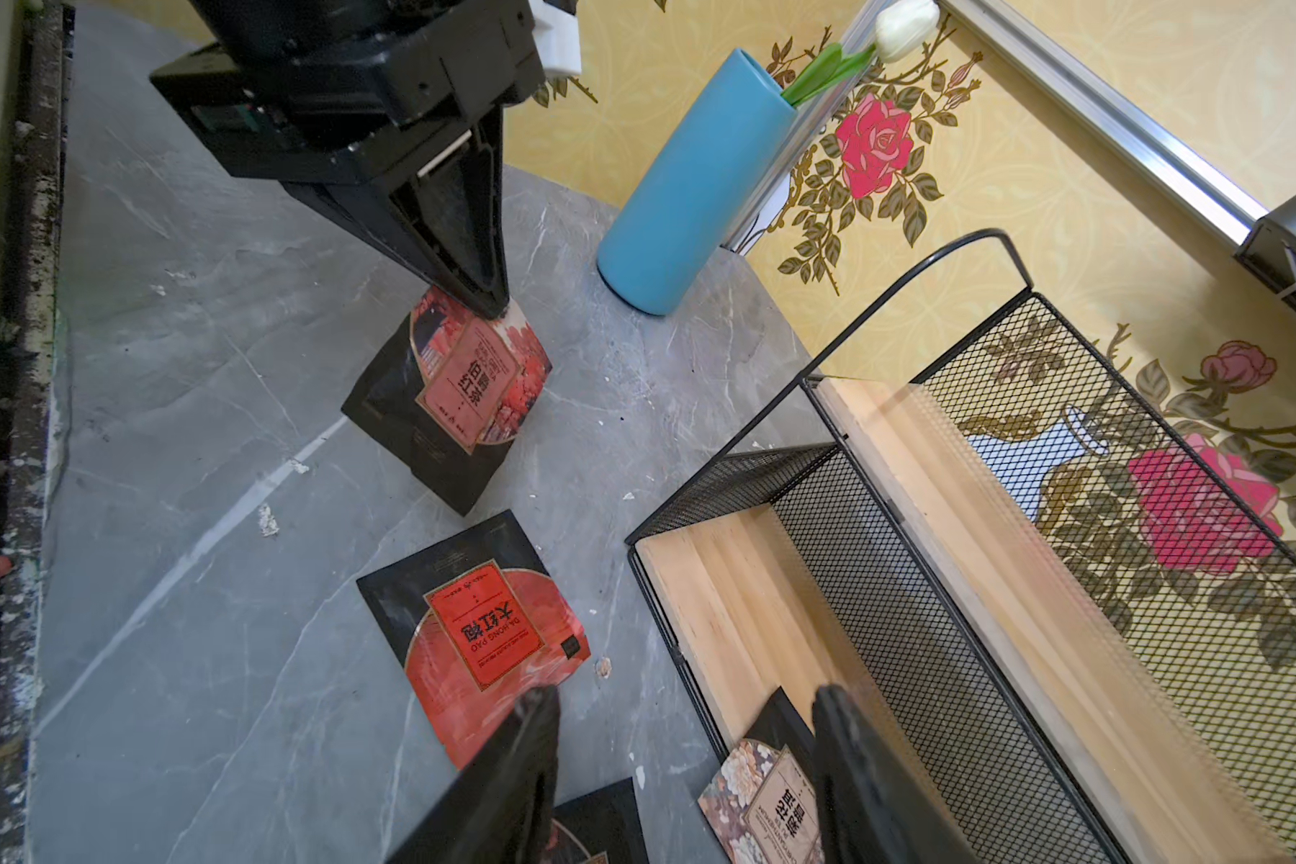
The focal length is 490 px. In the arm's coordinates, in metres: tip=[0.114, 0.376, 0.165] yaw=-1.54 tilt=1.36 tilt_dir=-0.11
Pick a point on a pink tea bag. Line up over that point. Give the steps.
Pink tea bag: pixel (459, 397)
Where the gripper would land: (445, 859)
Error right in the image ~ -0.065 m (measured parallel to the ground, though from here the point appears right of the landing spot)
Error up in the image ~ 0.127 m
Image right, in the arm's axes = (cos(yaw), sin(yaw)) = (cos(-1.54), sin(-1.54)) = (0.031, -1.000)
Image up, in the arm's axes = (-sin(yaw), cos(yaw)) = (1.000, 0.031)
Move = error right * image right + error up * image up = -0.065 * (0.031, -1.000) + 0.127 * (1.000, 0.031) = (0.125, 0.069) m
Goal = tip + move = (0.114, 0.376) + (0.125, 0.069) = (0.239, 0.445) m
Length of the move = sqrt(0.125**2 + 0.069**2) = 0.143 m
Lined up already (within 0.02 m)? 0.143 >= 0.02, so no
